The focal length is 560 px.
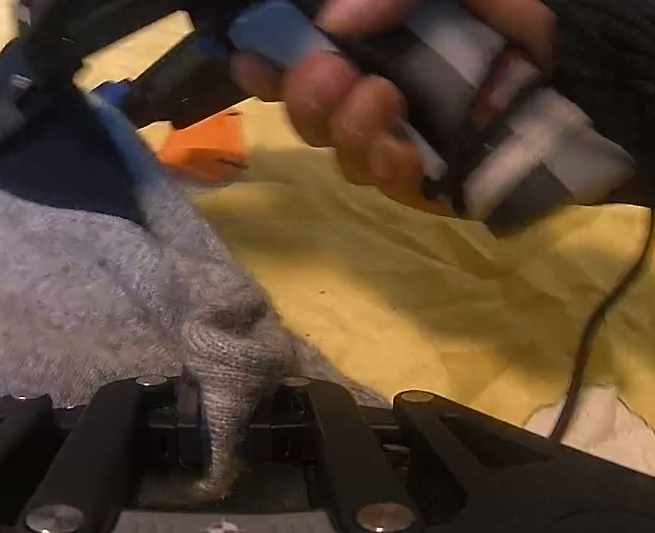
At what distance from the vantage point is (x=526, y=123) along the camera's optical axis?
0.495 feet

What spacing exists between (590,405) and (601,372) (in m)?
0.020

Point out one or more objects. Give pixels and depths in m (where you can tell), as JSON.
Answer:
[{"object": "black cable", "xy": [592, 325]}, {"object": "yellow flowered bed cover", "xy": [418, 290], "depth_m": 0.212}]

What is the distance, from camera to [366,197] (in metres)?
0.261

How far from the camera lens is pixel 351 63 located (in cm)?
16.2

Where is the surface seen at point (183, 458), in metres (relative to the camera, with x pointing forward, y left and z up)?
(0.101, 0.026, -0.037)

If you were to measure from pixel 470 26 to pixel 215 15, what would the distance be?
0.085m

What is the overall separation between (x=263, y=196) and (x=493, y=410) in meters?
0.136

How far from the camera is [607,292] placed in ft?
0.761

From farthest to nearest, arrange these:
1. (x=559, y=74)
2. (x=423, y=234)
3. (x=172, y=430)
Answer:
(x=423, y=234), (x=559, y=74), (x=172, y=430)

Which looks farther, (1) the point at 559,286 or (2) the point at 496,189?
(1) the point at 559,286

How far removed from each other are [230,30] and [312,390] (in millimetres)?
129

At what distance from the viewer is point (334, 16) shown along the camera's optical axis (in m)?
0.153

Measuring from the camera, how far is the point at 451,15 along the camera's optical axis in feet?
0.520

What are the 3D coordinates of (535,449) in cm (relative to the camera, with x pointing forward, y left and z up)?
(8.2, -3.4, -2.9)

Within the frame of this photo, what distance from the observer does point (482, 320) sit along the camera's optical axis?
205 millimetres

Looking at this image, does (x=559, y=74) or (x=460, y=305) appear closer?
(x=559, y=74)

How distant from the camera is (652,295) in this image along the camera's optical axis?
236 millimetres
